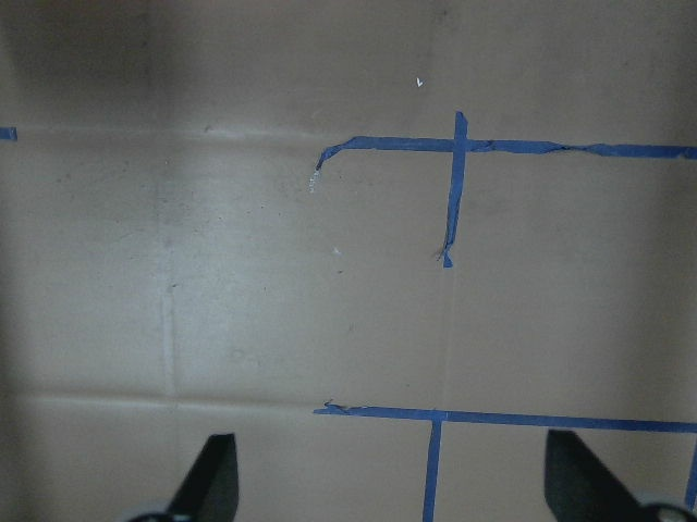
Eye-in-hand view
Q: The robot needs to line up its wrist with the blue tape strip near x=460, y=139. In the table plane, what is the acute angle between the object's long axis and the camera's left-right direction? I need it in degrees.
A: 87 degrees.
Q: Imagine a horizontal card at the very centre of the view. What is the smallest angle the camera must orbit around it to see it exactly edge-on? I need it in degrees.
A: 77 degrees.
